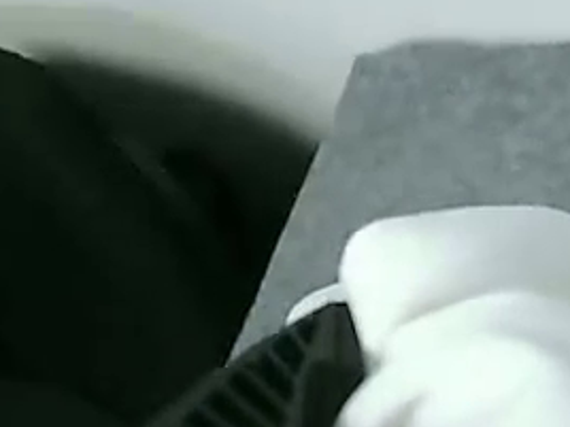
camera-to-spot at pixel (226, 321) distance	0.64 meters
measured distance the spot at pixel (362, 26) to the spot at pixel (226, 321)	0.21 meters
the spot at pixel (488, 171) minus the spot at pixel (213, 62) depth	-0.22 meters
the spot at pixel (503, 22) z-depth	0.57 meters
